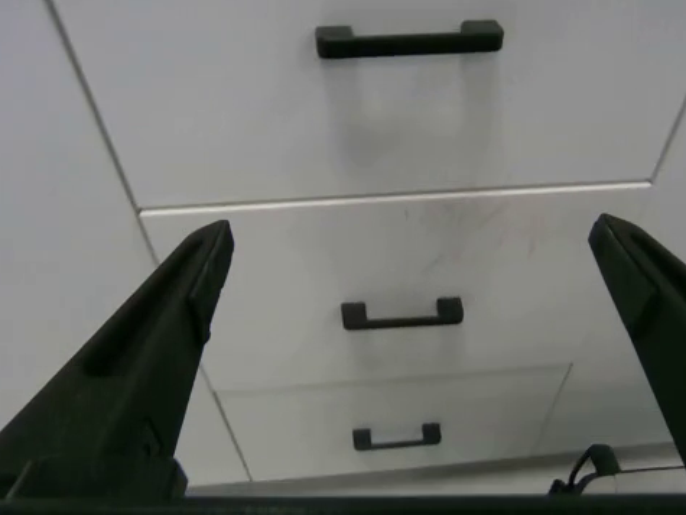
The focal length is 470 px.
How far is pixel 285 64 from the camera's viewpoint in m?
0.28

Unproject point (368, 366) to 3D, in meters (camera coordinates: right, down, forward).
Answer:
(0.026, 0.110, 0.468)

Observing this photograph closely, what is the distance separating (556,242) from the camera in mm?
369

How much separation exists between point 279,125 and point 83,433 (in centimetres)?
25.4

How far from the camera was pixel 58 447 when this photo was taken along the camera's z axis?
6.9 centimetres

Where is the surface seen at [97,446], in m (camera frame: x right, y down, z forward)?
(-0.035, 0.027, 0.069)

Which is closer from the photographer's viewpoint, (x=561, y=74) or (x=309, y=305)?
(x=561, y=74)

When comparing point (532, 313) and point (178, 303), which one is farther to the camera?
point (532, 313)

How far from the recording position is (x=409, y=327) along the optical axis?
43.1cm

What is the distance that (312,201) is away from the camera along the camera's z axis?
33.9 cm

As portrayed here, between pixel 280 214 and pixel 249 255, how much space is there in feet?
0.15

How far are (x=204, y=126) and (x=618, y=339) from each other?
434 millimetres

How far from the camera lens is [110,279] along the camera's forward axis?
0.38m

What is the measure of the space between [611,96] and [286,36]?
0.690ft

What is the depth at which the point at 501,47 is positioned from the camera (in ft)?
0.89

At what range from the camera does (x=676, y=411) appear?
89 mm

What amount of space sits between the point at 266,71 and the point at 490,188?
0.17 meters

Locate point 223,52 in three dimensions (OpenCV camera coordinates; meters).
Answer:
(-0.068, -0.116, 0.270)

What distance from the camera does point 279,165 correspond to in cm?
31.9

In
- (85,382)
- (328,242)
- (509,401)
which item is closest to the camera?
(85,382)

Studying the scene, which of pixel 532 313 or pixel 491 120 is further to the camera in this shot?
pixel 532 313

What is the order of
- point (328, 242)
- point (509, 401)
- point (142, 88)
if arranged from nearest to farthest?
point (142, 88), point (328, 242), point (509, 401)

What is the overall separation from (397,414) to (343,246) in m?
0.26
